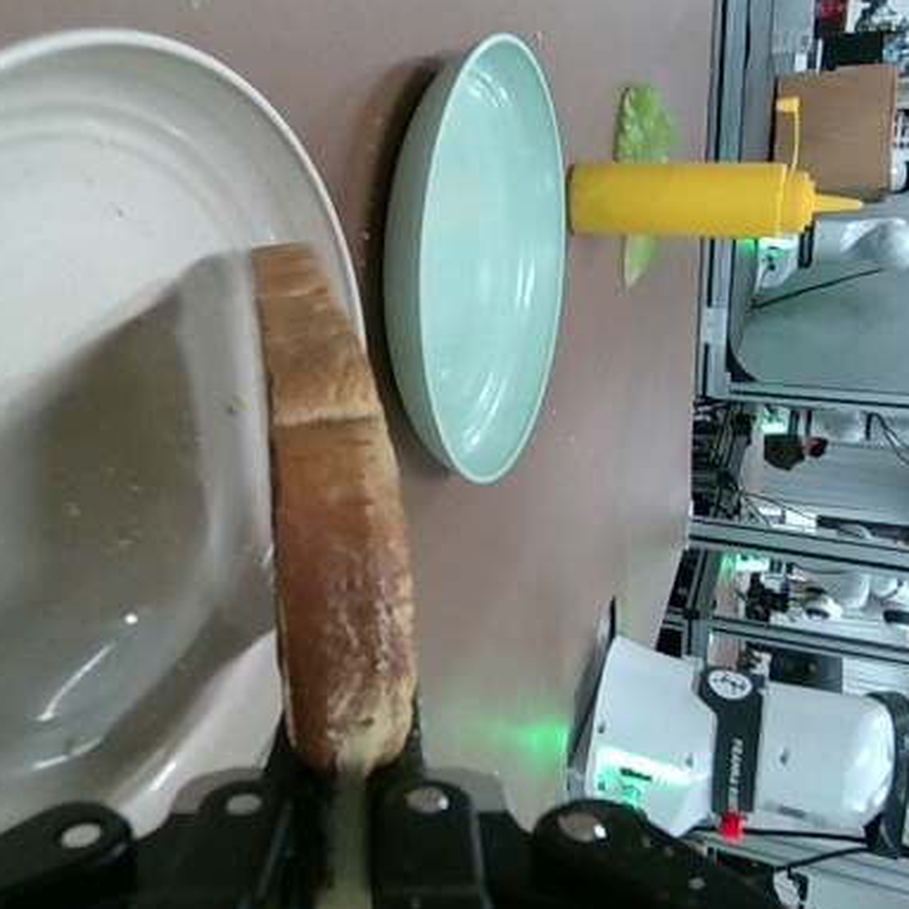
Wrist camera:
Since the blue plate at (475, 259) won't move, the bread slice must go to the right in the image to meet it.
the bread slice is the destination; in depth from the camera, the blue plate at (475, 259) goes closer
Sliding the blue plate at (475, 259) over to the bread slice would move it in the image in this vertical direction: down.
